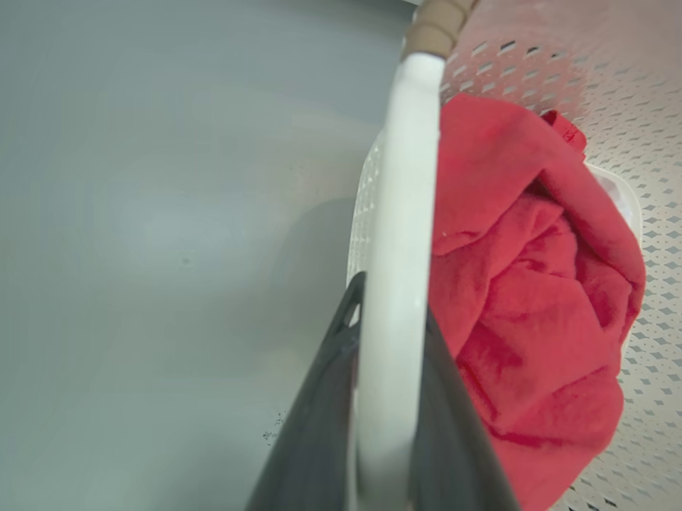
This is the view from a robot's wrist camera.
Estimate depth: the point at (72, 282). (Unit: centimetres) It's 21.2 centimetres away.
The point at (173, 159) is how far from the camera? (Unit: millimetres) 228 millimetres.
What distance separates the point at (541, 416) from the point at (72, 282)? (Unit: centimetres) It's about 25.3 centimetres.
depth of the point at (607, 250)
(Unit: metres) Looks like 0.142 metres.
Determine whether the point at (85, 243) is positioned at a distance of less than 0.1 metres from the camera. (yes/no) no
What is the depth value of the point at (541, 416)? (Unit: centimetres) 12.6 centimetres or so.
